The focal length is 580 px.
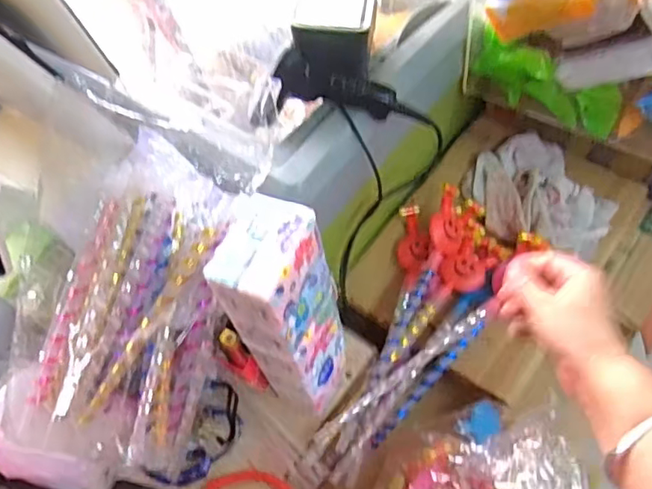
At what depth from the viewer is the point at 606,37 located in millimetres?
617

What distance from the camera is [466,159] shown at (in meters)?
0.851

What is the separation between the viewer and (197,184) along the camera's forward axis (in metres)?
0.560

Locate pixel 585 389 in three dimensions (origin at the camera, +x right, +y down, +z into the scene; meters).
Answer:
(0.182, 0.102, 0.398)

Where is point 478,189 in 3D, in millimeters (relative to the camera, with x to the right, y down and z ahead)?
(211, -76, 792)

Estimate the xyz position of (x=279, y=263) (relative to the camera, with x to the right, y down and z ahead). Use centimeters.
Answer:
(-3.1, 1.3, 39.0)

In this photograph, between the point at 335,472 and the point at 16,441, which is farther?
the point at 335,472

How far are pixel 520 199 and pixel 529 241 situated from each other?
0.239 feet

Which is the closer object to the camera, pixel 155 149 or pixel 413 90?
pixel 155 149

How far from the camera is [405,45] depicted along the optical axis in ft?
2.252

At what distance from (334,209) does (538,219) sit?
0.278 meters

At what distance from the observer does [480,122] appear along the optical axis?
35.14 inches

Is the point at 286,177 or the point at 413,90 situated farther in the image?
the point at 413,90

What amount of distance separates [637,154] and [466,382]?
1.258ft

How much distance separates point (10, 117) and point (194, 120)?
0.244m

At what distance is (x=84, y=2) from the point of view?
1.471 metres

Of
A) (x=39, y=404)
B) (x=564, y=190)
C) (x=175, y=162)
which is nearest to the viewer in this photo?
(x=39, y=404)

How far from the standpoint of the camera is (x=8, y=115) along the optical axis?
0.708 meters

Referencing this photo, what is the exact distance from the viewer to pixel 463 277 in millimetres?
708

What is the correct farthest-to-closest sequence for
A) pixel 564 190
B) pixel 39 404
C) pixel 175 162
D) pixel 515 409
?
pixel 564 190 → pixel 515 409 → pixel 175 162 → pixel 39 404

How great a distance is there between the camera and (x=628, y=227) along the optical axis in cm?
78.1

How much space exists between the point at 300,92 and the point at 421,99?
0.569 ft

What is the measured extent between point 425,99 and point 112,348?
0.457 meters
